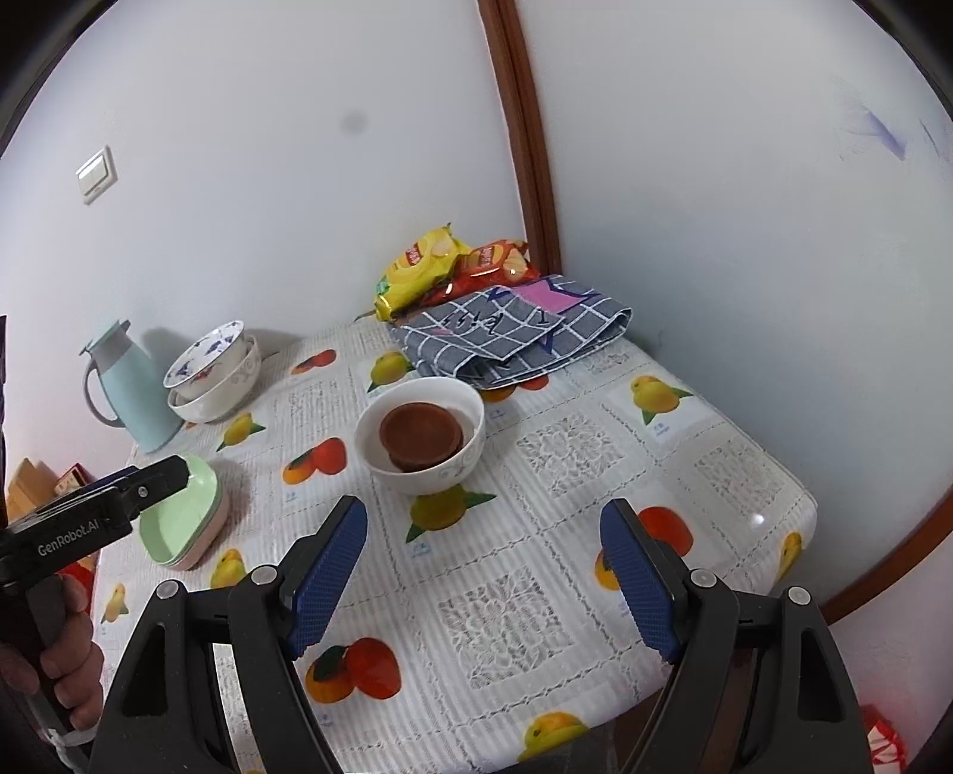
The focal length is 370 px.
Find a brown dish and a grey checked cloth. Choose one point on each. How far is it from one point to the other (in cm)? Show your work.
Brown dish: at (422, 436), depth ≈ 32.1 cm
Grey checked cloth: at (494, 337), depth ≈ 44.9 cm
Offset across the image ≈ 13.1 cm
Depth offset = 44.9 − 32.1 = 12.8 cm
Distance = √(offset across the image² + depth offset²) = √(13.1² + 12.8²) = 18.3 cm
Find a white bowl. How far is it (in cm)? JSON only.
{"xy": [441, 390], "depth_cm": 36.2}
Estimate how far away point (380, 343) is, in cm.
55.9
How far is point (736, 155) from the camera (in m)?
0.261
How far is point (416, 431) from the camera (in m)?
0.324
